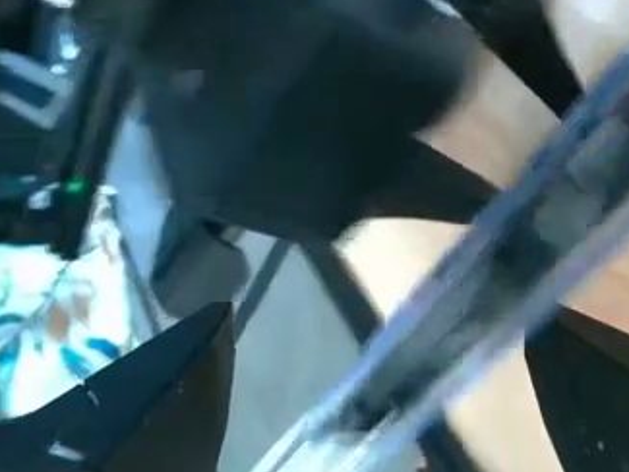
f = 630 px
**the camera and the spot at (484, 463) more than 80 millimeters apart?**
yes

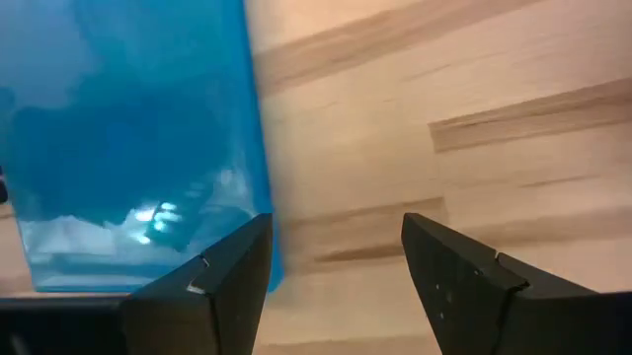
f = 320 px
**the camera and the spot at (498, 219) more than 200 millimeters apart?**
no

